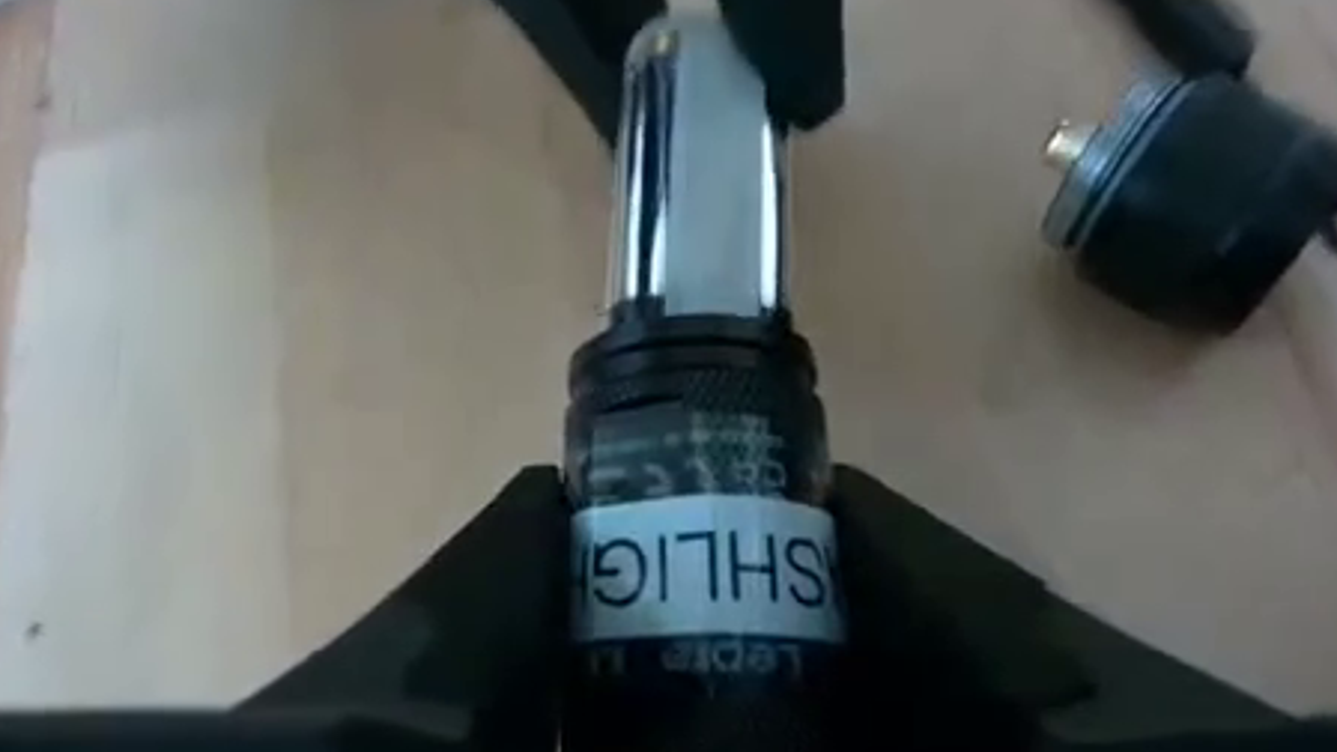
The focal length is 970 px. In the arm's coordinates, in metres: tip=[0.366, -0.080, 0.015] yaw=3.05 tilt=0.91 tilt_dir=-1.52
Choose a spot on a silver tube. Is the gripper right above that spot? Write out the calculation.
Silver tube: at (696, 255)
Where the gripper would land: (691, 506)
Error right in the picture: about 0.004 m
Error up in the picture: about 0.018 m
Picture right, in the arm's axes = (cos(yaw), sin(yaw)) = (cos(3.05), sin(3.05)) = (-0.996, 0.091)
Picture up, in the arm's axes = (-sin(yaw), cos(yaw)) = (-0.091, -0.996)
Move = error right * picture right + error up * picture up = 0.004 * (-0.996, 0.091) + 0.018 * (-0.091, -0.996) = (-0.006, -0.018) m
Target = tip + move = (0.366, -0.080) + (-0.006, -0.018) = (0.360, -0.098) m
Distance to move = sqrt((-0.006)^2 + (-0.018)^2) = 0.019 m
Lined up (within 0.02 m)? 0.019 < 0.02, so yes
